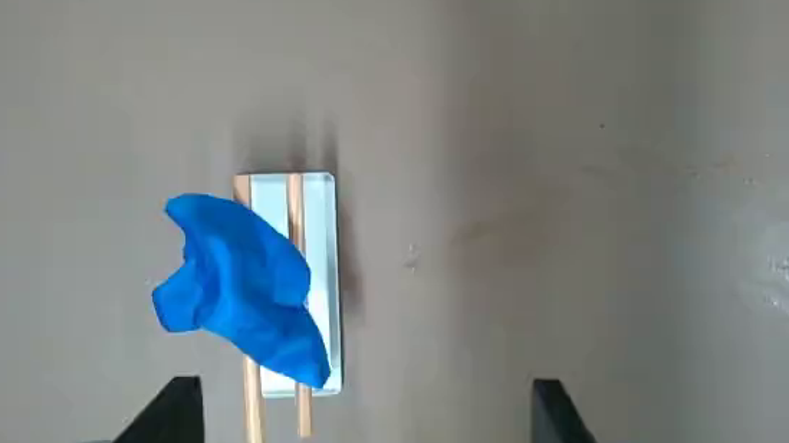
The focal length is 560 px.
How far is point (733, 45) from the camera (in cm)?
60.3
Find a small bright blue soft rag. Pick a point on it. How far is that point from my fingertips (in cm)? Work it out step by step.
Where the fingertips would meet: pixel (371, 387), depth ≈ 15.6 cm
Small bright blue soft rag: pixel (240, 288), depth ≈ 42.4 cm
Forward = object depth - fingertip depth = 42.4 - 15.6 = 26.8 cm
Right of the fingertips ≈ -11.3 cm
Down from the fingertips ≈ 1.2 cm
Distance = √(forward² + right² + down²) = √(26.8² + (-11.3)² + 1.2²) = 29.1 cm
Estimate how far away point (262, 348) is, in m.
0.444
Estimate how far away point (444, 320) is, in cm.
61.1
